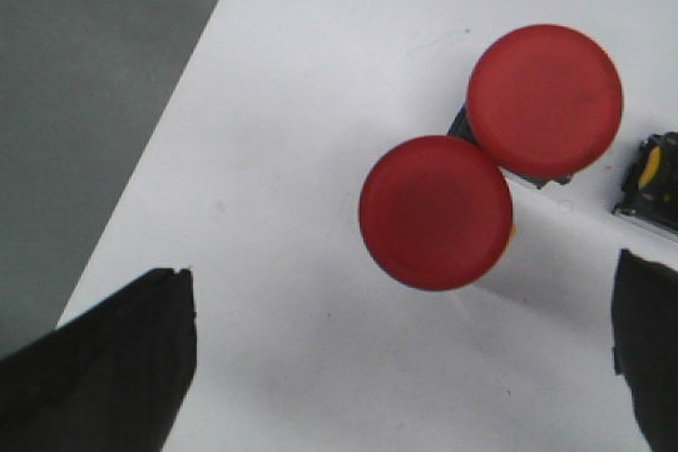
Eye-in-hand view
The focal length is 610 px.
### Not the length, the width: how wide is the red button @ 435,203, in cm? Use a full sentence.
For the red button @ 435,203, the width is 3.8 centimeters.

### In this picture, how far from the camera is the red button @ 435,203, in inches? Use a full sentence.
The red button @ 435,203 sits 6.1 inches from the camera.

